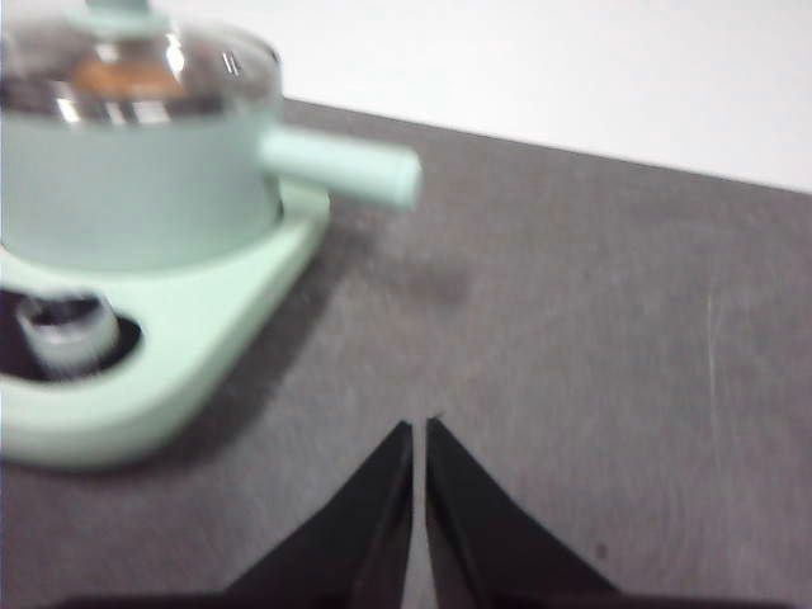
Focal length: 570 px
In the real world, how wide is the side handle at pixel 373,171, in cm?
I'd say 3.1 cm.
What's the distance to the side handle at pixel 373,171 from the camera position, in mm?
It's 290 mm away.
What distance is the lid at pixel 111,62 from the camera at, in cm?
Somewhere near 29.3 cm.
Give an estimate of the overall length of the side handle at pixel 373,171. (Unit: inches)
3.4 in end to end.
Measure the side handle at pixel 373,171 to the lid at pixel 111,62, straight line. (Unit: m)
They're about 0.145 m apart.
